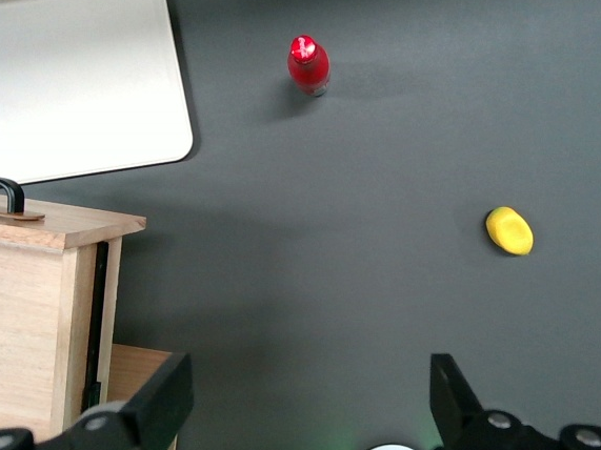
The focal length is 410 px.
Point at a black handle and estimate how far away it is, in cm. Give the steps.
Position in the image: (13, 189)
Edge pixels: (2, 178), (21, 212)
Size in the image = sqrt((21 - 2)^2 + (212 - 178)^2) = 39 px
Real size: about 3.6 cm
Depth = focal length * real size / size in the image = 410 * 3.6 / 39 = 37.8 cm
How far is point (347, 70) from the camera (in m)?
0.61
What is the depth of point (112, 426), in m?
0.10
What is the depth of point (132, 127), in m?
0.62
